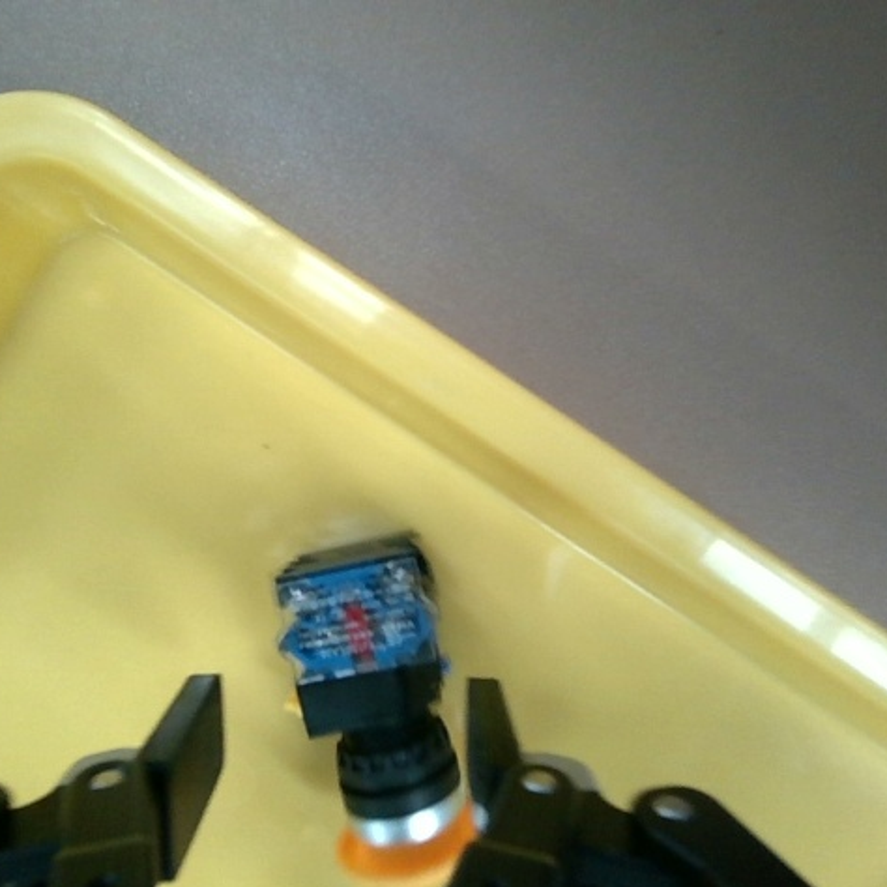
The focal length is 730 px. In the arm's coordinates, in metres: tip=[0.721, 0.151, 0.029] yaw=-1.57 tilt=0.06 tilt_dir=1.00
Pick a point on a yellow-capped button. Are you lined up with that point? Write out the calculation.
Yellow-capped button: pixel (363, 657)
Going straight down, the gripper lands at: (348, 714)
Offset right in the picture ≈ 0.003 m
Offset up in the picture ≈ 0.014 m
Picture right, in the arm's axes = (cos(yaw), sin(yaw)) = (cos(-1.57), sin(-1.57)) = (0.001, -1.000)
Picture up, in the arm's axes = (-sin(yaw), cos(yaw)) = (1.000, 0.001)
Move = offset right × picture right + offset up × picture up = 0.003 × (0.001, -1.000) + 0.014 × (1.000, 0.001) = (0.014, -0.003) m
New position = tip + move = (0.721, 0.151) + (0.014, -0.003) = (0.735, 0.148) m
Length of the move = √(0.014² + (-0.003)²) = 0.014 m
Lined up (within 0.02 m)? 0.014 < 0.02, so yes
